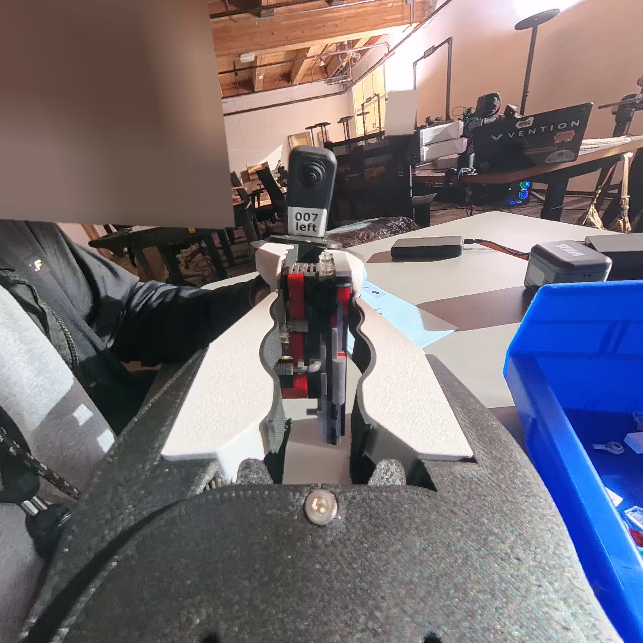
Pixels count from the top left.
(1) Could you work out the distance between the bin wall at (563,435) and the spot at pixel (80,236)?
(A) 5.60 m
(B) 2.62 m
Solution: A
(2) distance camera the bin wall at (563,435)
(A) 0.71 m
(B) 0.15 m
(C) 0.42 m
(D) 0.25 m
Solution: B
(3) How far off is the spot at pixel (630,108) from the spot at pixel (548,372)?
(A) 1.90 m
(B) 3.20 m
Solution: B
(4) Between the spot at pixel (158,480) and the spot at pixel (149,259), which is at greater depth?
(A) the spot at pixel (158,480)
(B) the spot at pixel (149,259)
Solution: B
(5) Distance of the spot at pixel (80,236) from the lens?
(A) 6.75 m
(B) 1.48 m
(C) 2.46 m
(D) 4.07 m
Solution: D
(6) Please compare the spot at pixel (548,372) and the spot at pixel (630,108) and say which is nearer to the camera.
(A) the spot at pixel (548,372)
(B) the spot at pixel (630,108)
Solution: A
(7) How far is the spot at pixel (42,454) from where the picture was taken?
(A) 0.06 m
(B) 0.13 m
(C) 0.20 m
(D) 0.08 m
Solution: C
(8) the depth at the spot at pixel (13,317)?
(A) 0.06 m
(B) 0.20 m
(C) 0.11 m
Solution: B
